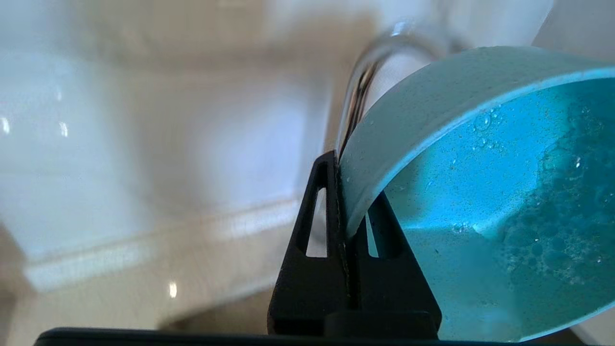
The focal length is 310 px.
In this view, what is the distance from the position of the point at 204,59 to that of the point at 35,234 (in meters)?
0.28

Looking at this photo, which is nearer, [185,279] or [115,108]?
[115,108]

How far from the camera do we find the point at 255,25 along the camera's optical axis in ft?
1.08

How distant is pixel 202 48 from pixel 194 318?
1.031ft

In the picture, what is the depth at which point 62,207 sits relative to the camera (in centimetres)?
35.4

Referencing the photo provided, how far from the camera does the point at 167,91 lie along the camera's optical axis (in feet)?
1.08

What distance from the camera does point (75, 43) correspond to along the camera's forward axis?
272mm

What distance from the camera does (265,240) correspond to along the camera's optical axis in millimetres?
467

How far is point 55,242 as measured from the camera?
375 millimetres

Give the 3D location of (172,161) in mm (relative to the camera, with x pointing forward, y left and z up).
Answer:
(380, 166, 20)

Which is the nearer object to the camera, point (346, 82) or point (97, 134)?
point (97, 134)

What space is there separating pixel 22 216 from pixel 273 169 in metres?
0.29

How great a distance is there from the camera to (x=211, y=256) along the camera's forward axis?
439 mm

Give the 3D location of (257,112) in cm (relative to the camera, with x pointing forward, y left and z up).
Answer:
(39.3, 6.4, 8.2)

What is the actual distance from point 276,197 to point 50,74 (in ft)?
0.99

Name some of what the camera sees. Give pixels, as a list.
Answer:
- teal-blue bowl (481, 192)

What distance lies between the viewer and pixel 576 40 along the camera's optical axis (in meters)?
0.52

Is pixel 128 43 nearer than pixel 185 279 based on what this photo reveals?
Yes
